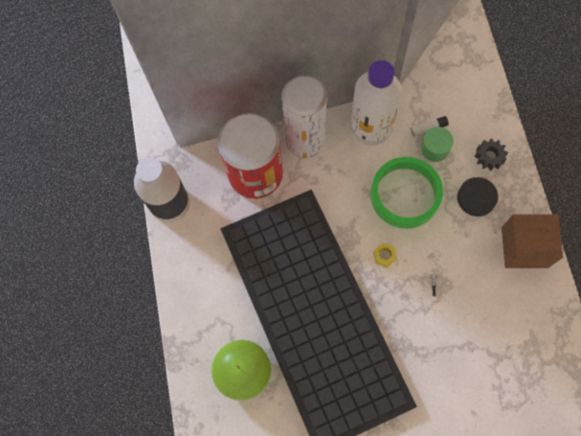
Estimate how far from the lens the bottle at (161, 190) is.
approx. 808 mm

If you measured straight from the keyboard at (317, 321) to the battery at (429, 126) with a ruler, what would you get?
approx. 303 mm

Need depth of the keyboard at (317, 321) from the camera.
approx. 837 mm

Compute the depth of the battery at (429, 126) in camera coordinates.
approx. 912 mm

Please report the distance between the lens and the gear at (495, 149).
approx. 904 mm

